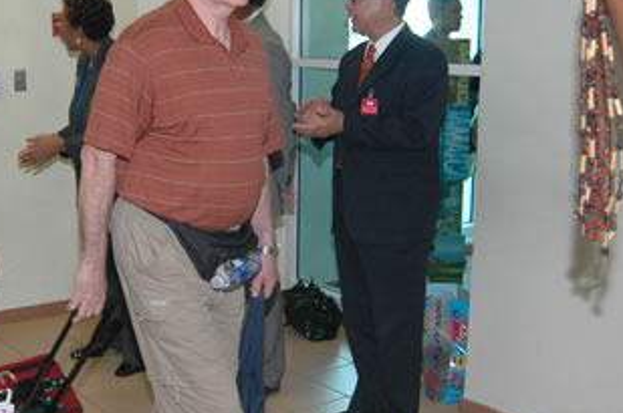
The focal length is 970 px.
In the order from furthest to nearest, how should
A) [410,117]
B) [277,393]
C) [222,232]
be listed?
[277,393] > [410,117] > [222,232]

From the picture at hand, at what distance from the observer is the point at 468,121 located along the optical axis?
14.1ft

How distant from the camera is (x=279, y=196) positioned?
384 centimetres

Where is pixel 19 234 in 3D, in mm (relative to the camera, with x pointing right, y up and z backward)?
(-1513, -146, -4955)

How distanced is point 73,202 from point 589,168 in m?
4.09

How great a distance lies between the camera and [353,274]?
140 inches

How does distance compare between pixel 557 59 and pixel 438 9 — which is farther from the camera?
pixel 438 9

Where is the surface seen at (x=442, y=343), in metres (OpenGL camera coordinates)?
(0.53, -0.56, -4.03)

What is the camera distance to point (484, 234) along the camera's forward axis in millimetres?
3662

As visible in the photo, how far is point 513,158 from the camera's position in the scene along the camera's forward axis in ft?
11.6

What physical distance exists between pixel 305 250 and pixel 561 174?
212 cm

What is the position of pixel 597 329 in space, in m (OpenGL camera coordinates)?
(0.95, -0.41, -3.31)

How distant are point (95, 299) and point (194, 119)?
0.50 m

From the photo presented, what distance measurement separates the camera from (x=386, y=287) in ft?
11.1

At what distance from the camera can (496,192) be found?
3.61 metres

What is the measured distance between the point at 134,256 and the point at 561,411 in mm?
1844

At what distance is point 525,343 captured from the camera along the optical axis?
3568 mm

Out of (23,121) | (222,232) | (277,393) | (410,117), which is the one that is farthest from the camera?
(23,121)

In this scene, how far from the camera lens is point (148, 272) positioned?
2.29 m

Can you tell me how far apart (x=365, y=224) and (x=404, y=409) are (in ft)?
2.21

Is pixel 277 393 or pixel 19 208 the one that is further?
pixel 19 208

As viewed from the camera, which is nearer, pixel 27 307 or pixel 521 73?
pixel 521 73

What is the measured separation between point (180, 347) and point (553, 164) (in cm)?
167
